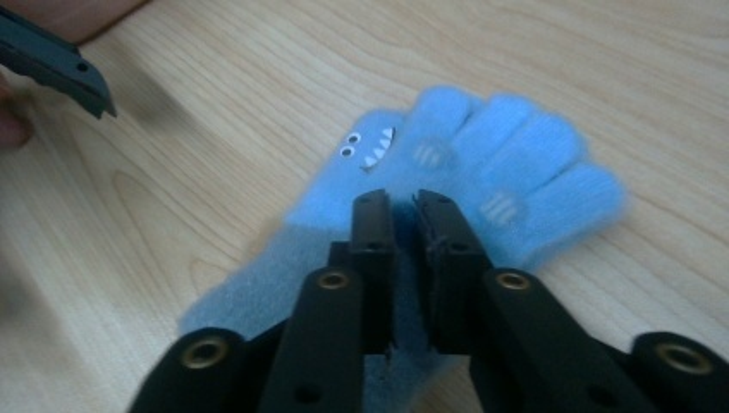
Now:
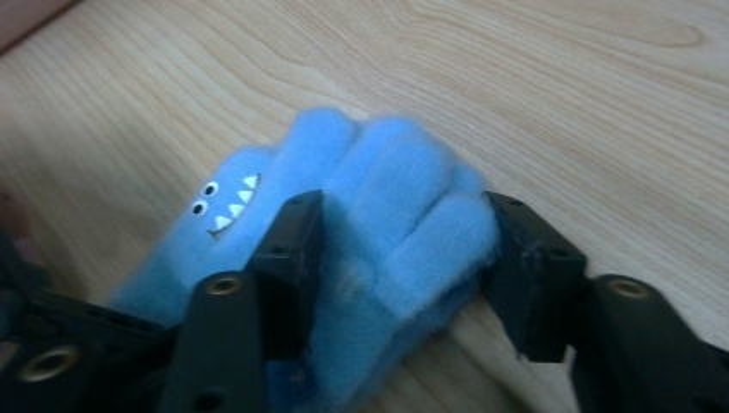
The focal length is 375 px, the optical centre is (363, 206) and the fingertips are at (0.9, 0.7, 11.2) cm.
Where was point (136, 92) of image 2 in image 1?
[244, 67]
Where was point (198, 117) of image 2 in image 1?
[310, 89]
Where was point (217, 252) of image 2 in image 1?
[371, 182]
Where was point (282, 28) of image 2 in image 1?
[375, 15]
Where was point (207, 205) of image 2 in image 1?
[354, 149]
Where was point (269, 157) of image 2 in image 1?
[400, 117]
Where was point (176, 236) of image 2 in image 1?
[332, 172]
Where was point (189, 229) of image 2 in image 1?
[343, 167]
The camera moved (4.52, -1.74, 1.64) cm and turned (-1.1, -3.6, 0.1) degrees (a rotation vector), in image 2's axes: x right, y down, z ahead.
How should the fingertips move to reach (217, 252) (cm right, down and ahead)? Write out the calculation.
Same point in image 1: (371, 182)
Lens distortion: small
Corrected for the turn = (371, 182) rotated by (1.1, 3.6, -0.1) degrees = (395, 175)
Shift in x = 395 - 217 = 178 px
Pixels from centre = 395 - 363 = 32 px
Depth = (focal length · move right - pixels from centre · move ahead) / shift = (375 · 4.52 - 32 · 1.64) / 178 = (1695 - 52.48) / 178 = 1642.52 / 178 = 9.2 cm
Right of the camera = (x - centre x) · depth / focal length = (217 - 363) · 9.2 / 375 = -3.6 cm
Down from the camera = (y - centre y) · depth / focal length = (252 - 206) · 9.2 / 375 = 1.1 cm
Offset = (right, down, depth) - fingertips = (-3.6, 1.1, 9.2) - (0.9, 0.7, 11.2) = (-4.5, 0.4, -2.0) cm
Would closing now pinch that exact spot? maybe
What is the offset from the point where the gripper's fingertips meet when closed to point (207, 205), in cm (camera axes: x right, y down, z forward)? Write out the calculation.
Same point in image 1: (354, 149)
Lens distortion: small
Corrected for the turn = (354, 149) rotated by (1.1, 3.6, -0.1) degrees = (377, 142)
Shift in x = 377 - 207 = 170 px
Pixels from centre = 377 - 363 = 14 px
Depth = (focal length · move right - pixels from centre · move ahead) / shift = (375 · 4.52 - 14 · 1.64) / 170 = (1695 - 22.96) / 170 = 1672.04 / 170 = 9.8 cm
Right of the camera = (x - centre x) · depth / focal length = (207 - 363) · 9.8 / 375 = -4.1 cm
Down from the camera = (y - centre y) · depth / focal length = (205 - 206) · 9.8 / 375 = 0.0 cm
Offset = (right, down, depth) - fingertips = (-4.1, 0.0, 9.8) - (0.9, 0.7, 11.2) = (-5.0, -0.7, -1.4) cm
Would closing now pinch that exact spot? no
